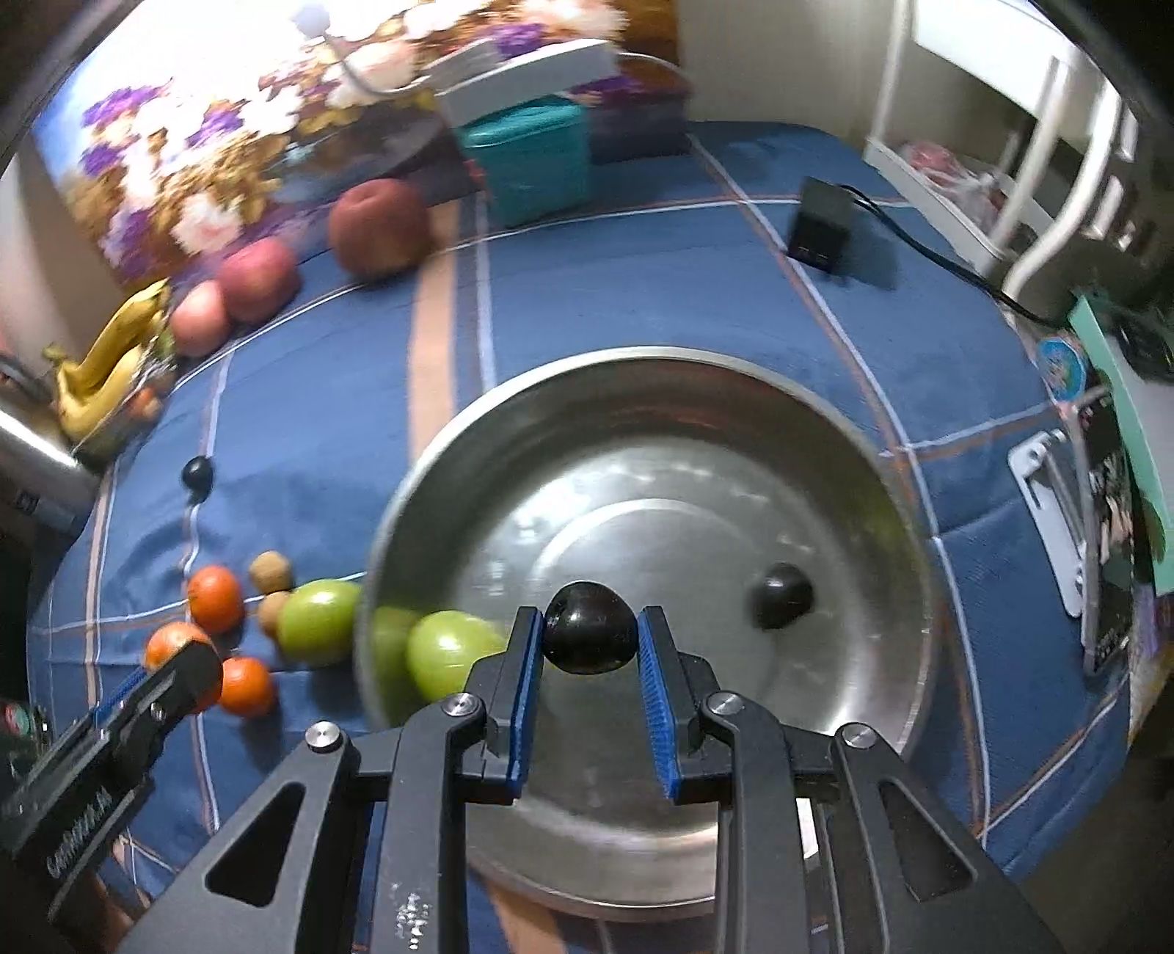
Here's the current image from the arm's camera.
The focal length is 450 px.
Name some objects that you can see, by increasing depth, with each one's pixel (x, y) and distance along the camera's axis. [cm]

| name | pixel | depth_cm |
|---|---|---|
| green fruit | [443, 647] | 15.6 |
| green fruit | [315, 623] | 16.8 |
| green fruit | [391, 627] | 17.0 |
| large metal bowl | [672, 478] | 20.3 |
| black power adapter | [819, 235] | 21.6 |
| teal plastic box | [533, 158] | 23.2 |
| red apple | [378, 229] | 23.8 |
| red apple | [263, 277] | 25.9 |

